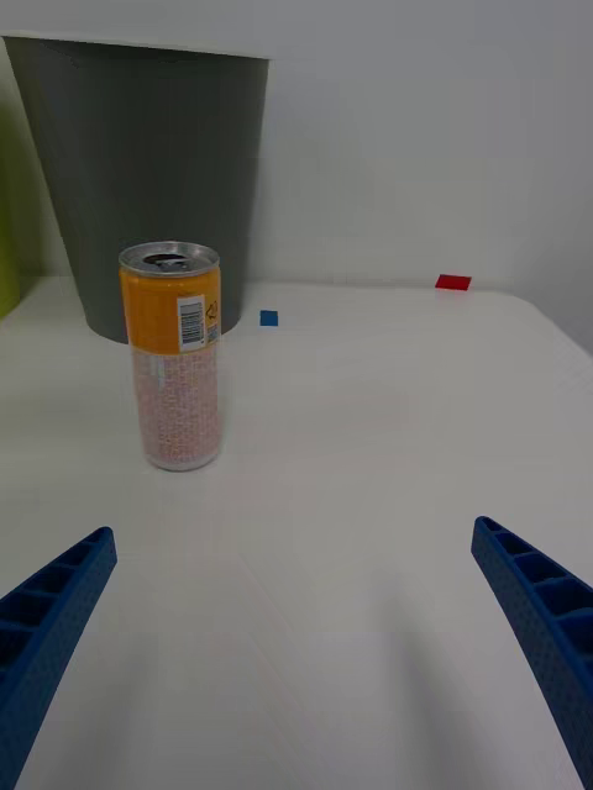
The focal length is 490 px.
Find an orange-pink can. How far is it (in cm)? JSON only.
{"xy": [173, 356], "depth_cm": 26.2}
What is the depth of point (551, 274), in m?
0.62
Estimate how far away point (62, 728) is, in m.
0.19
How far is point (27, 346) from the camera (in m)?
0.43
